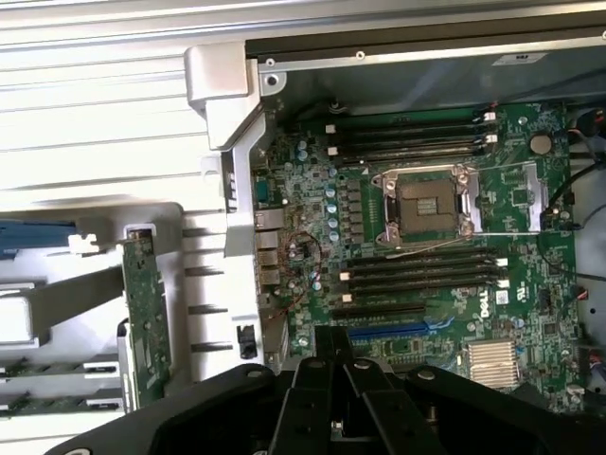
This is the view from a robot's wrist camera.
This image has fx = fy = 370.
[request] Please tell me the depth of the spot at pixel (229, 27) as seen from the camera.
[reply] roughly 36.4 centimetres
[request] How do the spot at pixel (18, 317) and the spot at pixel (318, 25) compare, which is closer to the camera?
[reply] the spot at pixel (18, 317)
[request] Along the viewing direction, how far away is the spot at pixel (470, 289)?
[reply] roughly 35.9 centimetres
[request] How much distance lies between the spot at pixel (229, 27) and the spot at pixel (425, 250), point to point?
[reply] roughly 29.0 centimetres
